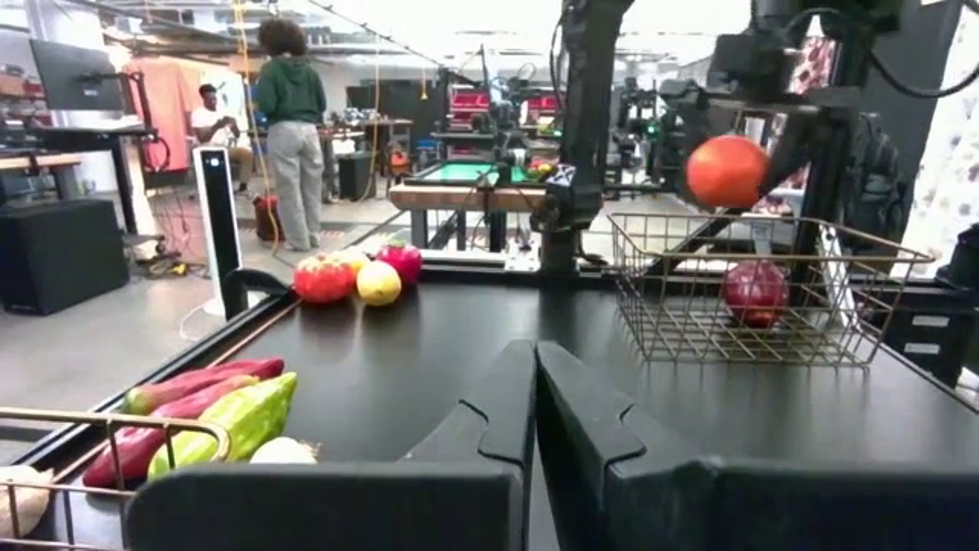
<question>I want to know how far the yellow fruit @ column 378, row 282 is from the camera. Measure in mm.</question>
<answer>Roughly 652 mm.</answer>
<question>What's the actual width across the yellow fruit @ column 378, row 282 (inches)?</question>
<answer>Maybe 2.2 in.</answer>
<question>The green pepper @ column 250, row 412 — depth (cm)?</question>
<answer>Maybe 34.9 cm.</answer>
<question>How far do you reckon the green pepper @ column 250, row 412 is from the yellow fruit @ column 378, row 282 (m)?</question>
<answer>About 0.317 m, straight-line.</answer>
